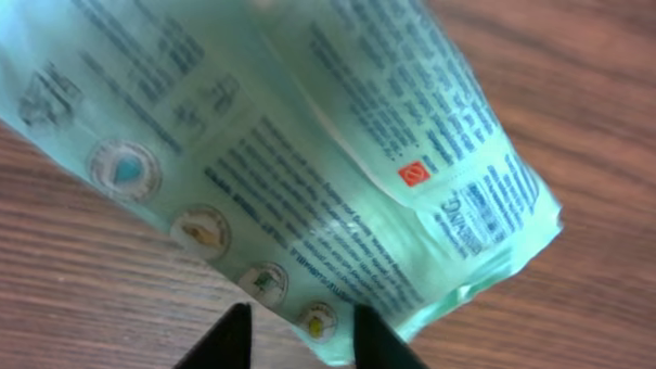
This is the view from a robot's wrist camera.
Question: From the fingertips, how far forward (along the gripper axis) is the green packet in cm? Tell me briefly.
Answer: Looks like 0.6 centimeters.

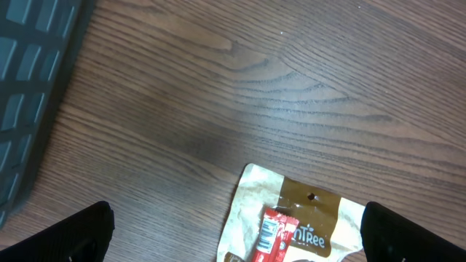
Question: From the fingertips, how far forward (along the gripper axis) is the brown snack pouch at pixel <325, 239> in cm? Tell me briefly.
Answer: Looks like 10.1 centimeters.

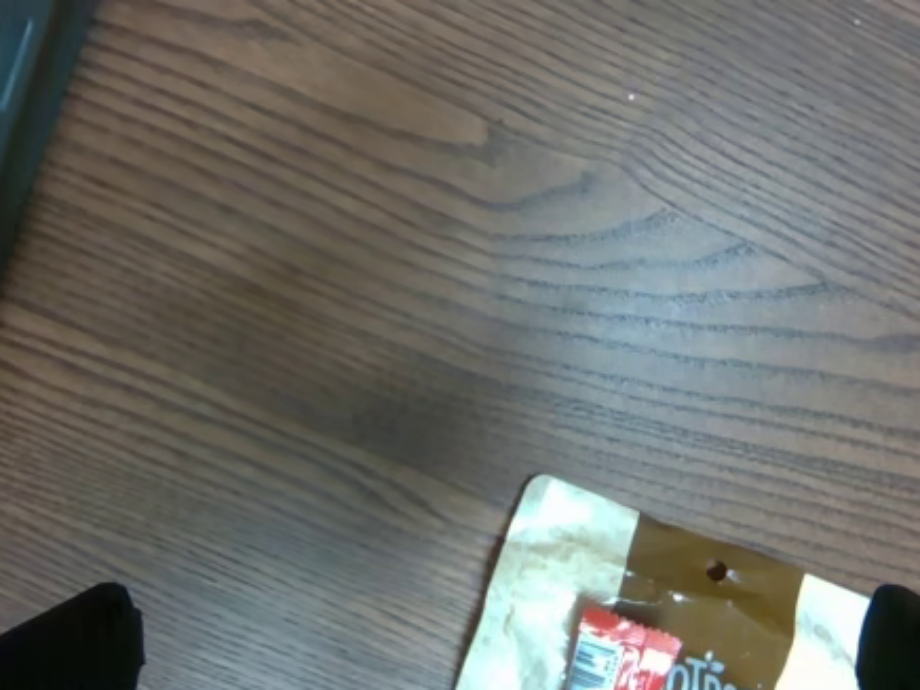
Question: From the fingertips, how far forward (along the gripper axis) is the brown snack pouch at pixel <767, 623> in cm? Tell me briefly.
Answer: Looks like 12.0 centimeters.

